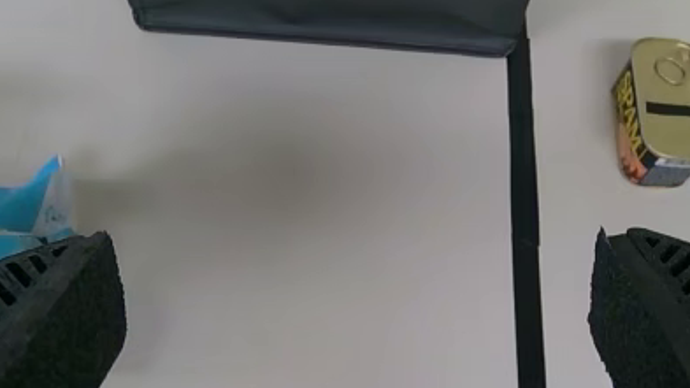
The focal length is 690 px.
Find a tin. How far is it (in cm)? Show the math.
Pixel: (669, 136)
Opposite edges: (660, 39), (673, 186)
Size in the image = sqrt((673 - 660)^2 + (186 - 39)^2) = 148 px
Real size ≈ 10.9 cm
Distance = focal length * real size / size in the image = 690 * 10.9 / 148 = 50.8 cm
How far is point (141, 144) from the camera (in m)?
0.487
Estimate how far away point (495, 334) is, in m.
0.446
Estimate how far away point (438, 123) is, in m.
0.511
